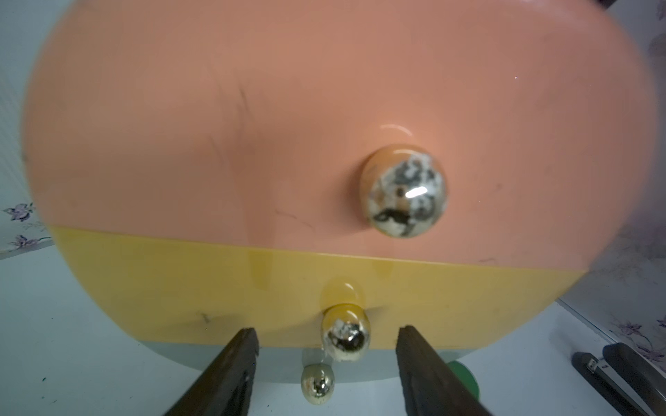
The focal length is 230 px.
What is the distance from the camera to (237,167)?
0.200 ft

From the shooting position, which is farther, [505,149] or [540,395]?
[540,395]

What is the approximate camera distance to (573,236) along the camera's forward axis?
3.42 inches

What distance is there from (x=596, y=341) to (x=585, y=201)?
36.0cm

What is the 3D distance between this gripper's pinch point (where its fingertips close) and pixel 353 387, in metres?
0.15

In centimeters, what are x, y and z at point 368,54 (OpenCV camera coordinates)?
(0.9, -3.1, 5.1)

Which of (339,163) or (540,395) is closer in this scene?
(339,163)

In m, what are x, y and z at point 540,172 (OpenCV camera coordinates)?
(0.063, -0.009, 0.070)

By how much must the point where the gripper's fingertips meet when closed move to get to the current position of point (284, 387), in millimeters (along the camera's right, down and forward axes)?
(-38, 96, 104)

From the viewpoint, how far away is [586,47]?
55 millimetres

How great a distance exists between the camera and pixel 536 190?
0.239 feet

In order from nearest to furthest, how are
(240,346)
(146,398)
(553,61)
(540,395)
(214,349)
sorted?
(553,61), (240,346), (214,349), (146,398), (540,395)

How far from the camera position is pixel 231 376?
0.233 feet

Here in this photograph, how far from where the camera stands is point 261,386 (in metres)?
0.20

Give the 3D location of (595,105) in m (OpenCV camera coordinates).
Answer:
(0.070, -0.025, 0.061)

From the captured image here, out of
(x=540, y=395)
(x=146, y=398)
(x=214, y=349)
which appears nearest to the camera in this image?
(x=214, y=349)

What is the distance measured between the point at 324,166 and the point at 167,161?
40 mm

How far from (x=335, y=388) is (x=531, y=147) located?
0.733ft

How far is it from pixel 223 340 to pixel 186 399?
6.2cm

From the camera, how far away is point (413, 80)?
0.05 m

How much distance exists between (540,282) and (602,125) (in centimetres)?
6.9

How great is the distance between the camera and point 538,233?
8.3 centimetres

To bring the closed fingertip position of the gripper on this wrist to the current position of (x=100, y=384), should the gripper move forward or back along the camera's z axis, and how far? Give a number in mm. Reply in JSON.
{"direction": "forward", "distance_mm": 86}

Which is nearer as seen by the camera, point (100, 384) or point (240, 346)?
point (240, 346)

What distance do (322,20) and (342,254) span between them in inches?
2.52

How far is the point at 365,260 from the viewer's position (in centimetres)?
8.7

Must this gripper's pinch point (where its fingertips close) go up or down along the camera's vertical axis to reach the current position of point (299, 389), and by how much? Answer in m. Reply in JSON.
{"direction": "down", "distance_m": 0.098}
